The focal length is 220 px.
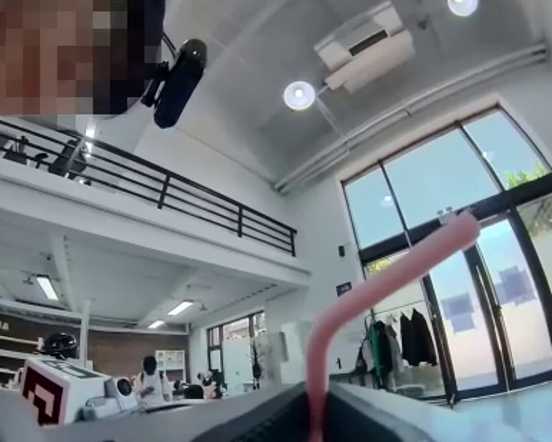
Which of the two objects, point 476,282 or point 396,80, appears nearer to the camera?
point 476,282

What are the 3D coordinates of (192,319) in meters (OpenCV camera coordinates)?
(-2.803, 3.023, 6.415)

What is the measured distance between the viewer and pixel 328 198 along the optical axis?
4.316 m

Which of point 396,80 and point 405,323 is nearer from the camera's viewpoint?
point 405,323

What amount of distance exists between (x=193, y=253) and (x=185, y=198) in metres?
1.054

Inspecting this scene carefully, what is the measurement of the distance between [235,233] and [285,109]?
2884 mm

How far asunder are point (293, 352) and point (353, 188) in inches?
133.28

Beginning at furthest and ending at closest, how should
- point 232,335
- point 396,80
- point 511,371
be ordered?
point 232,335 > point 396,80 > point 511,371

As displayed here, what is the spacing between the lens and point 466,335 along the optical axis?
188.3 centimetres

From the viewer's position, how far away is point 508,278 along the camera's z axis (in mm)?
1776

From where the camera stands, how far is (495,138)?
8.382 ft

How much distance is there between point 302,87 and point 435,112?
2.367 m

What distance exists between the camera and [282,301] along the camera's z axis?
4.155 metres

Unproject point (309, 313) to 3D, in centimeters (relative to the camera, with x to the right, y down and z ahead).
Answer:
(57.1, 165.4, 357.6)

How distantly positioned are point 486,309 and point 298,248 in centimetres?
345.7

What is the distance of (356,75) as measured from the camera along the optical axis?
3.363 m

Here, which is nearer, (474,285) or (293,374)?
(474,285)

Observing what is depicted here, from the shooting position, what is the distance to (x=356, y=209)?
402.3 centimetres

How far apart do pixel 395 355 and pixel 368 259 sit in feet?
5.475

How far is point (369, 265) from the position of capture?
3350mm

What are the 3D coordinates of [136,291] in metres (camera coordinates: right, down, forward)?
(-2.896, 1.270, 4.023)

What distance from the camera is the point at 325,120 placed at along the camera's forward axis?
4.785 meters

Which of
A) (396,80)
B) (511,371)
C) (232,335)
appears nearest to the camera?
(511,371)
